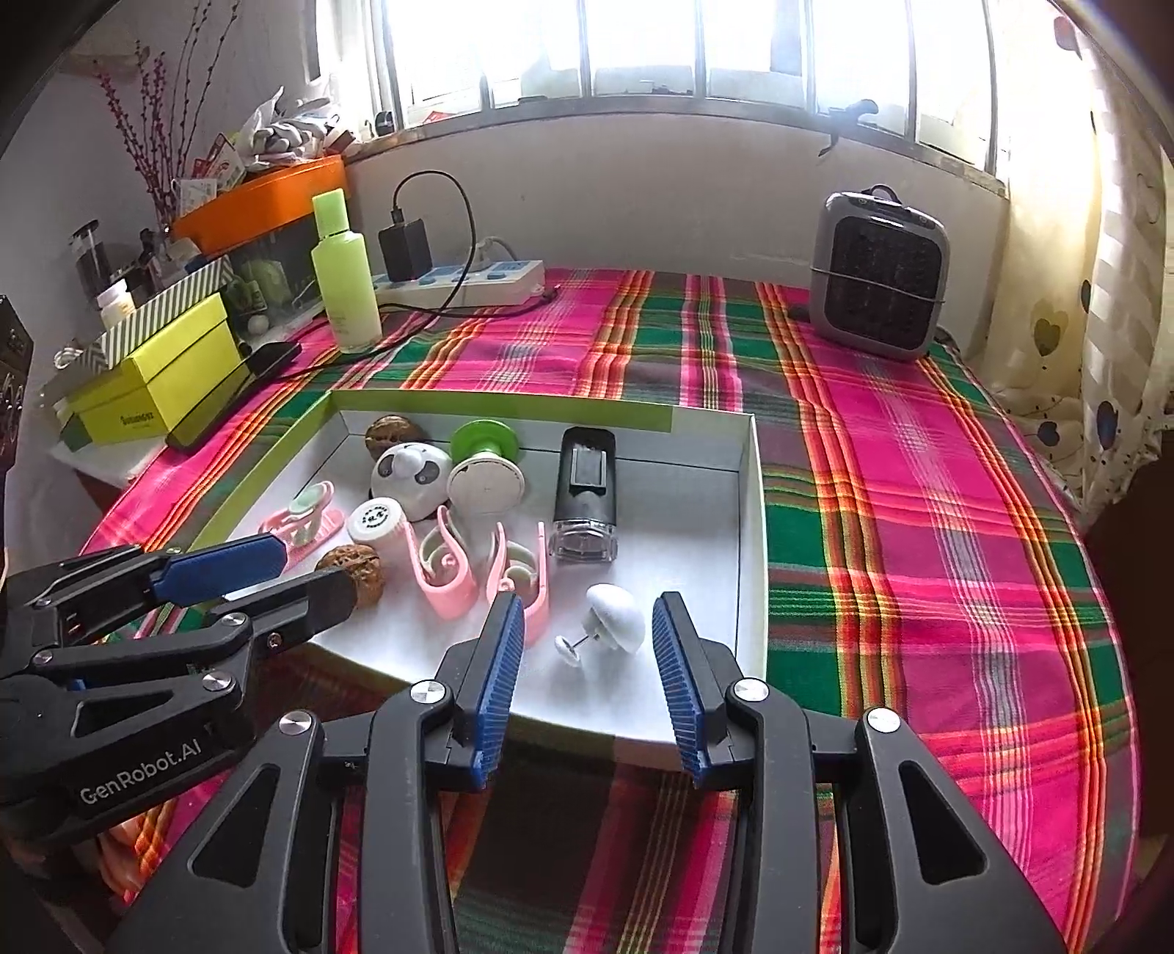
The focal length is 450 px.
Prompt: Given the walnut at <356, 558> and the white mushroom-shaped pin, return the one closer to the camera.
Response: the white mushroom-shaped pin

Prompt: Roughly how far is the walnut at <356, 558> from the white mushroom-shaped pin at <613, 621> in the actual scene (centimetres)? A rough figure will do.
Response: 10 cm

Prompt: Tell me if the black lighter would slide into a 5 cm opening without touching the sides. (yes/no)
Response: yes

